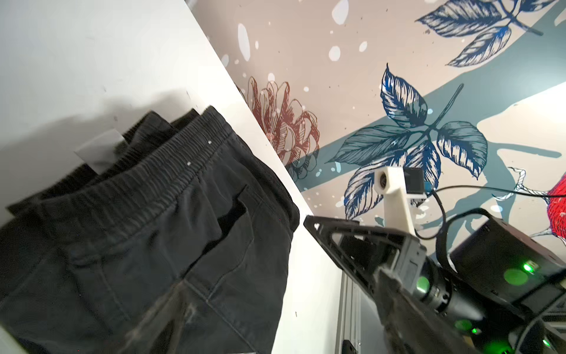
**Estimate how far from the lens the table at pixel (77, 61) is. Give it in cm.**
20.7 cm

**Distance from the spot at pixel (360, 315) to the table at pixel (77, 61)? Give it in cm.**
68.6 cm

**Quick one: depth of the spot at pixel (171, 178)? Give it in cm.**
18.9 cm

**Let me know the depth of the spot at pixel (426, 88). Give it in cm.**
36.4 cm

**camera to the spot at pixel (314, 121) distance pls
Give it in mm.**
460 mm

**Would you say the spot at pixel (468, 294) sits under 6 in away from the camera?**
no

